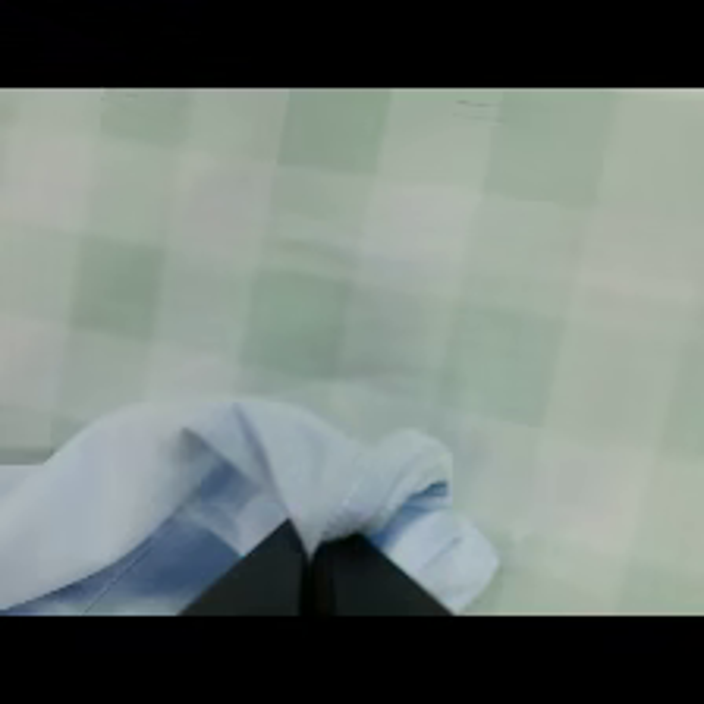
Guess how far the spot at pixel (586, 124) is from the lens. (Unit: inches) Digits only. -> 9.8
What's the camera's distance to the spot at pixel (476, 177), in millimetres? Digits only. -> 260
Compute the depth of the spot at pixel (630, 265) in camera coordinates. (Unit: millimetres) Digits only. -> 248
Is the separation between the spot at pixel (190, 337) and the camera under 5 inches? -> No
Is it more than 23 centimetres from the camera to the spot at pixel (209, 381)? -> Yes
